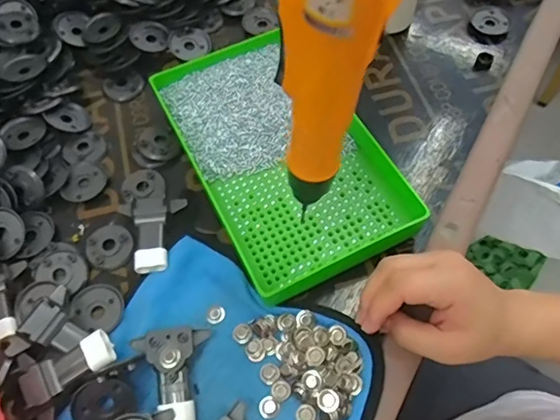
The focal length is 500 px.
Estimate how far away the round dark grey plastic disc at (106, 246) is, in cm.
41.7
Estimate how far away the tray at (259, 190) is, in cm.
43.5
